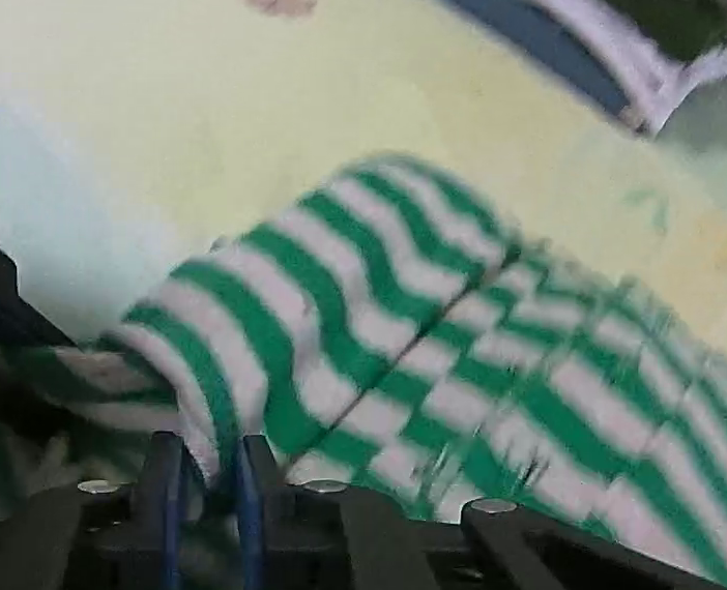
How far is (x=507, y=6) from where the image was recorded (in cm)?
48.4

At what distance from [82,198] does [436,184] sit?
5.15 inches

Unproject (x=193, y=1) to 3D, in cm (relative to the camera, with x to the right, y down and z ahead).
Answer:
(-9.1, -16.4, 40.4)

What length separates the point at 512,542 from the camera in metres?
0.086

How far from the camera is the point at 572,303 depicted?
195mm

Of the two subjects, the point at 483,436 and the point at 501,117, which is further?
the point at 501,117

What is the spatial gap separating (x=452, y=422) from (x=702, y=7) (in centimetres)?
37.3

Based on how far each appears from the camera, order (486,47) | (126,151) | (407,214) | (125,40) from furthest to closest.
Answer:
(486,47) > (125,40) > (126,151) > (407,214)

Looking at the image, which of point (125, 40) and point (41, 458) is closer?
point (41, 458)

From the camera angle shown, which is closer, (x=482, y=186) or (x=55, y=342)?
(x=55, y=342)

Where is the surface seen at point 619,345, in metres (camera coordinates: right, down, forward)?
(0.063, 0.012, 0.183)

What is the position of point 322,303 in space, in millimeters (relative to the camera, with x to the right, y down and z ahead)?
(-10, 2, 187)

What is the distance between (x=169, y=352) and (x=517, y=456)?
7.9 centimetres

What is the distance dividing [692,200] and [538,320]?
29.0cm

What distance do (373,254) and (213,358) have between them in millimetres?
55

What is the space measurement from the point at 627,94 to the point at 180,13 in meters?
0.273

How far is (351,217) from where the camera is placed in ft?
0.691

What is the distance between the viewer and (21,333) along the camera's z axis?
166 mm

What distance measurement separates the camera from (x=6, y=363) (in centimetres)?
16.5

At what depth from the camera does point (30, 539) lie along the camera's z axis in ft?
0.266

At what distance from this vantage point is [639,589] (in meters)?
0.075

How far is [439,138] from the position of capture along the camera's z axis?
0.378 meters

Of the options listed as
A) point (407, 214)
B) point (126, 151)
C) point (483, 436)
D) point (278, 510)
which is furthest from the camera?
point (126, 151)
